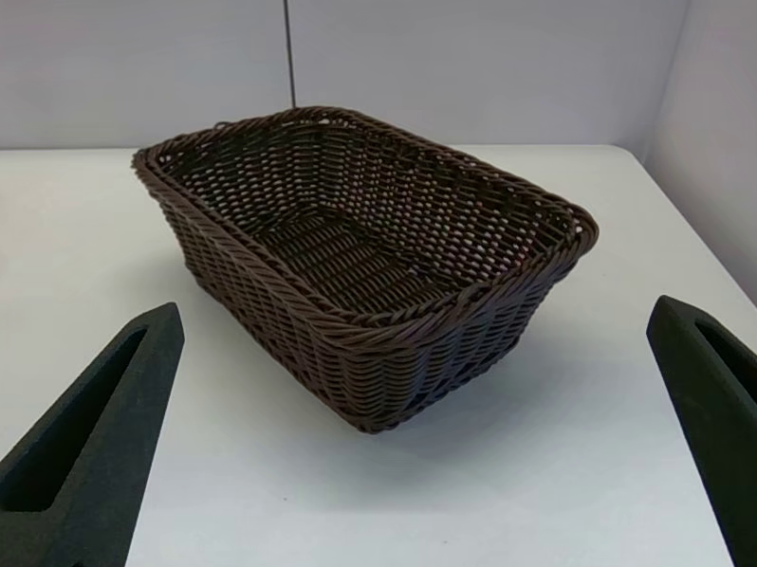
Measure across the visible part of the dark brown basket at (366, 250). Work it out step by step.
Physical size ≈ 19.4 cm
Edge pixels: (252, 336), (420, 136)
Size in the image = √((420 - 252)² + (336 - 136)²) = 261 px
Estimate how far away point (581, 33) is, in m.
0.625
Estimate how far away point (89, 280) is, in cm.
50.8
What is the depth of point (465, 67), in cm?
65.0
